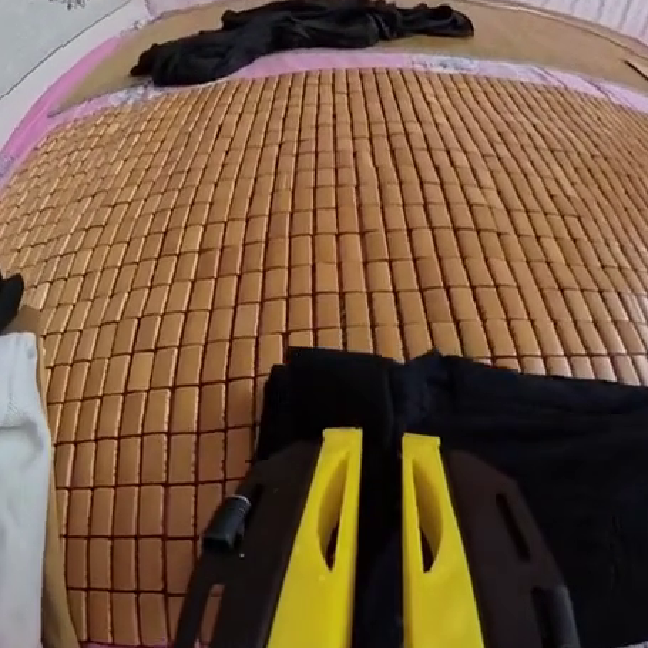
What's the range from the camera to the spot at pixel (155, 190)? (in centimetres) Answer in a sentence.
The z-distance from the camera to the spot at pixel (155, 190) is 49.8cm.
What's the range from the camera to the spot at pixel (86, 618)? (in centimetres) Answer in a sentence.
The z-distance from the camera to the spot at pixel (86, 618) is 21.9cm.
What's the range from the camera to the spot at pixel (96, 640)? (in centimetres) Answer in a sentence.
The z-distance from the camera to the spot at pixel (96, 640) is 20.9cm.
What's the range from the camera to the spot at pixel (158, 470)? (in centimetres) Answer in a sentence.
The z-distance from the camera to the spot at pixel (158, 470) is 28.1cm.
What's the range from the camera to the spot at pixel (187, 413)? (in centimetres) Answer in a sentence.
The z-distance from the camera to the spot at pixel (187, 413) is 30.6cm.
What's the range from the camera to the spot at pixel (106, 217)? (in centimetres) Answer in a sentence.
The z-distance from the camera to the spot at pixel (106, 217) is 48.1cm.
